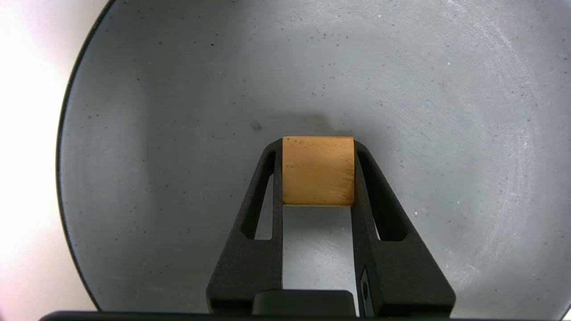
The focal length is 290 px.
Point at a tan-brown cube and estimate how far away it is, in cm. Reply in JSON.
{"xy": [318, 170], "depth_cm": 11.9}
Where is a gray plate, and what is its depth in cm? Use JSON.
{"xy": [156, 133], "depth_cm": 13.2}
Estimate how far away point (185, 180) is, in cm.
13.7
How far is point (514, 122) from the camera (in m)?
0.140
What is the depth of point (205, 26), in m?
0.128
